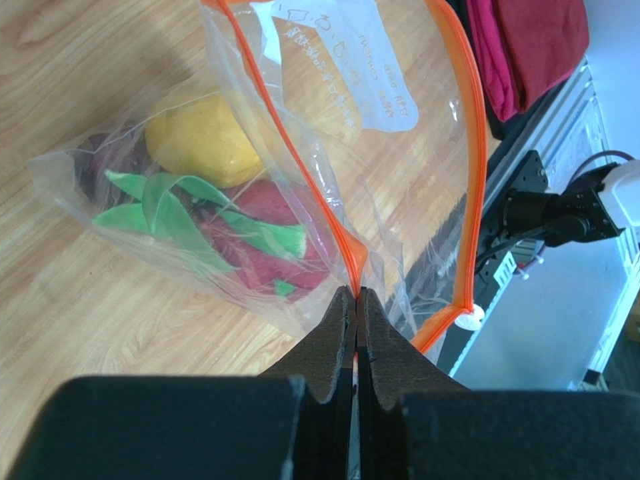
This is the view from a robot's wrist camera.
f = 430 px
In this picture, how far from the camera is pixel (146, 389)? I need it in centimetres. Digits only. 3.4
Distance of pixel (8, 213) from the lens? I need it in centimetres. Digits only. 27.3
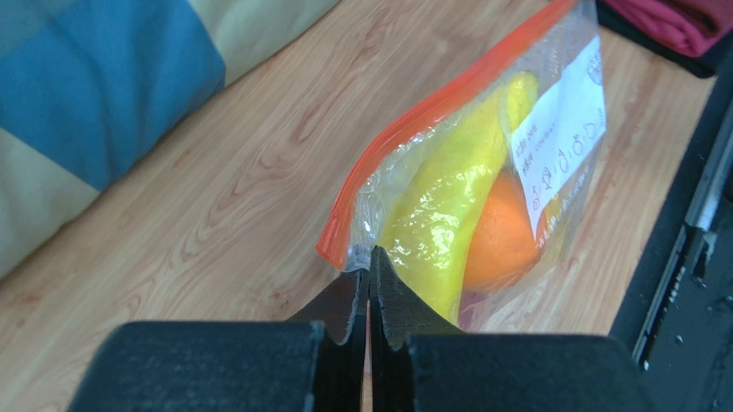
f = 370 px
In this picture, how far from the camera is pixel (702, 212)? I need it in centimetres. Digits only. 39.0
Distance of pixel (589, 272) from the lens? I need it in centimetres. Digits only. 36.4
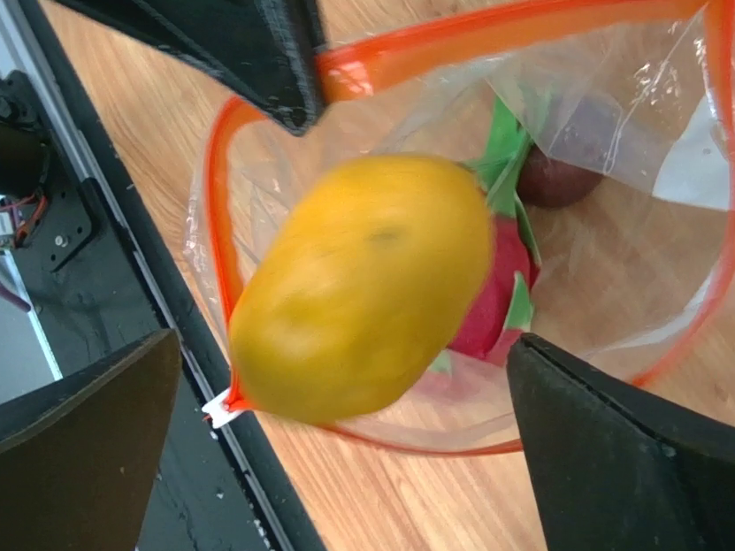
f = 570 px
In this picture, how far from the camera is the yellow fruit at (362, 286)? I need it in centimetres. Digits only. 13.8
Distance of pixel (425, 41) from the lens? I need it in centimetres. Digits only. 13.5
